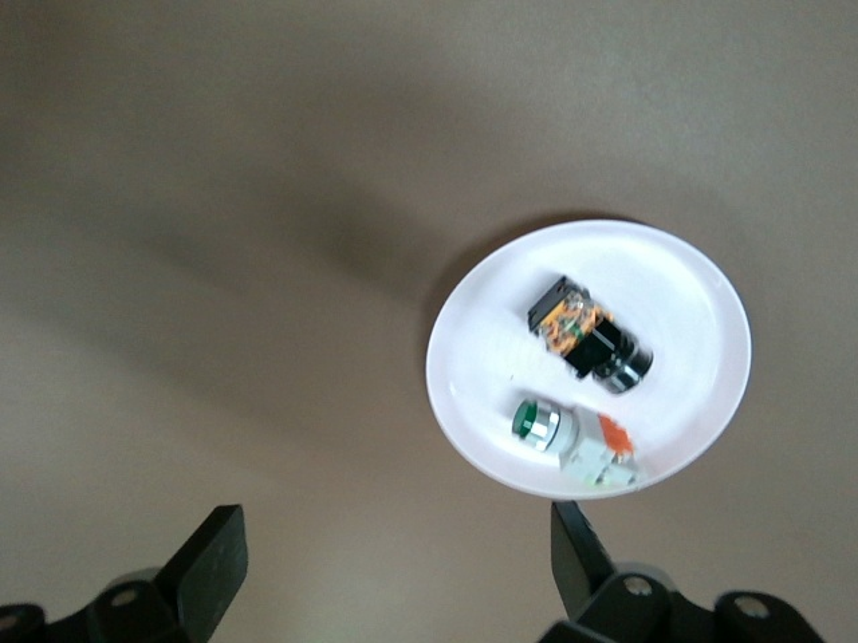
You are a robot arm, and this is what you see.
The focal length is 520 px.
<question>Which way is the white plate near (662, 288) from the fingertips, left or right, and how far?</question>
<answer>140 millimetres right</answer>
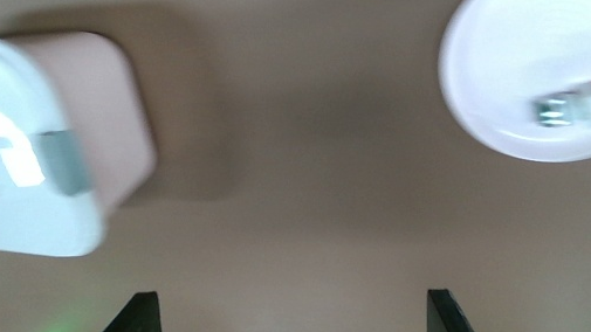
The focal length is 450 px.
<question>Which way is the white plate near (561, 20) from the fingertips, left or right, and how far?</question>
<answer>211 millimetres right</answer>
